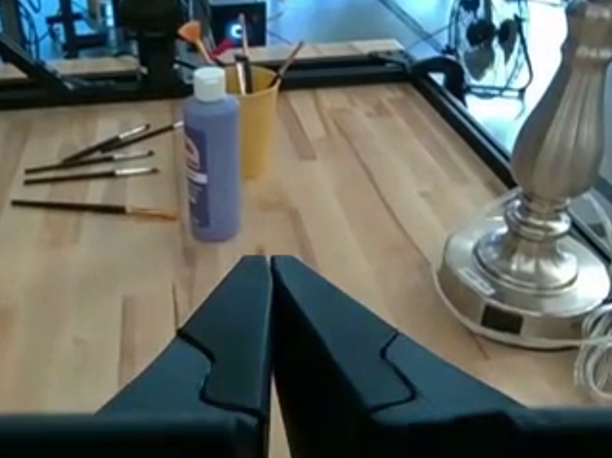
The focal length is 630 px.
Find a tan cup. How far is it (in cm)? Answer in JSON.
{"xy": [265, 92], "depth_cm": 63.8}
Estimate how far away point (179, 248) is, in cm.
59.2
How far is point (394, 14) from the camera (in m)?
3.456
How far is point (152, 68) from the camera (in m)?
0.873
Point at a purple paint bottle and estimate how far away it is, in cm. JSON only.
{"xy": [210, 108], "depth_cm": 53.2}
